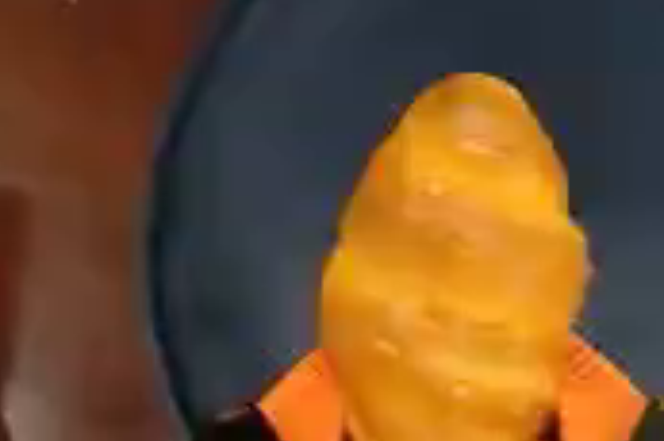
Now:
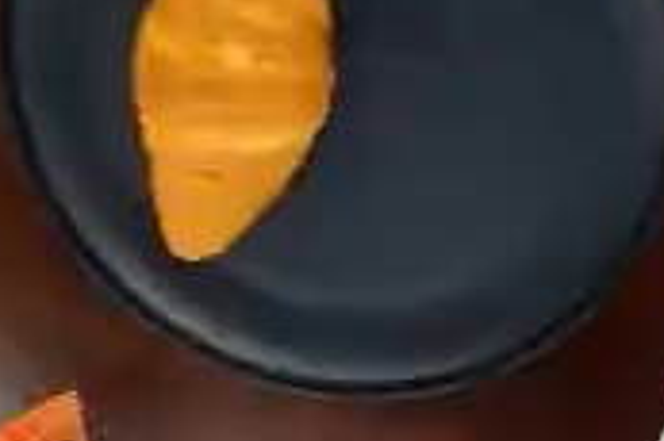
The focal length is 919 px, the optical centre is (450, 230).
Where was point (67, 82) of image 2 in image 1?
[239, 321]
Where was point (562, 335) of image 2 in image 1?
out of view
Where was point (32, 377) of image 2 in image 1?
out of view
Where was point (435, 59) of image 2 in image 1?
out of view
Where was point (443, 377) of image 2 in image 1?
out of view
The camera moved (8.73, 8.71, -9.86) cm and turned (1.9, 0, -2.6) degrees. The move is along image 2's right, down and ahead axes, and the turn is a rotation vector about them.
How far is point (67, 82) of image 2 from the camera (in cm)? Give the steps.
In image 1: (239, 321)
Lens distortion: small
Corrected for the turn = (239, 321) rotated by (-1.9, 0, 2.6) degrees = (234, 342)
Shift in y = 342 - 82 = 260 px
Pixels from centre = 342 - 230 = 112 px
Depth = (focal length * move down - pixels from centre * move ahead) / shift = (919 * 8.71 - 112 * (-9.86)) / 260 = (8004.49 - (-1104.32)) / 260 = 9108.81 / 260 = 35.0 cm
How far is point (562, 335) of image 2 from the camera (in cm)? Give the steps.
In image 1: out of view, so can't triangulate
Depth by eye ≈ 35.4 cm
